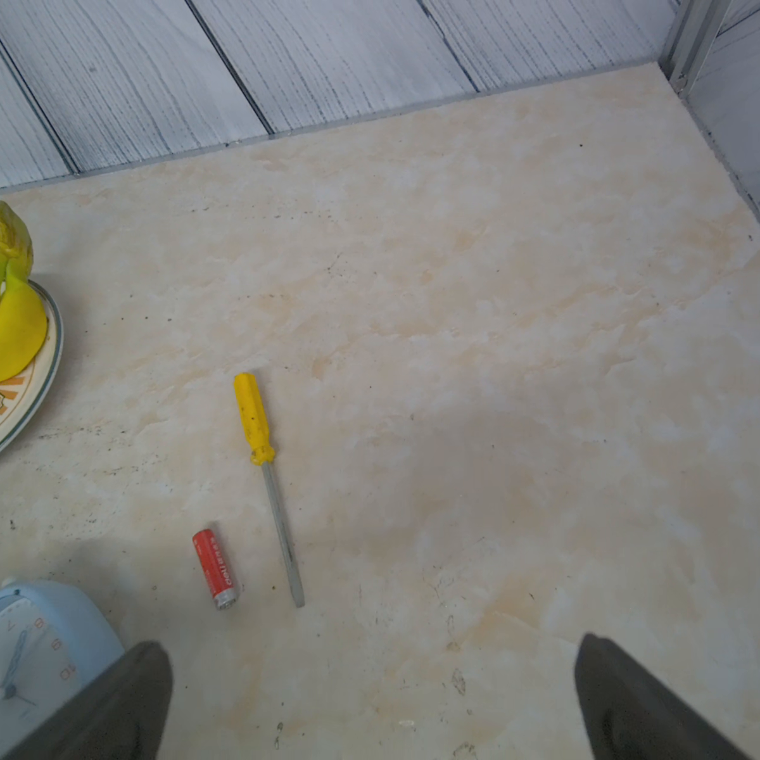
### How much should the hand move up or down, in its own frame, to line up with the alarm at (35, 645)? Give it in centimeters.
13.8 cm down.

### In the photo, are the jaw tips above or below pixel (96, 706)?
Above.

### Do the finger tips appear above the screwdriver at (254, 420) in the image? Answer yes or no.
No.

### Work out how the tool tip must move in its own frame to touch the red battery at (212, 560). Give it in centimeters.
10.4 cm to the left, 11.3 cm down, 13.3 cm forward.

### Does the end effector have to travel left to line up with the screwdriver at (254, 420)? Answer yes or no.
Yes.

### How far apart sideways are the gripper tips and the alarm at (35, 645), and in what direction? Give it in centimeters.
19.8 cm to the left.

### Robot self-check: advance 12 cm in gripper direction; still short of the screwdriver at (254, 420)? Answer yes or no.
Yes.

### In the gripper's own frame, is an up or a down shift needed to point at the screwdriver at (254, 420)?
Down.

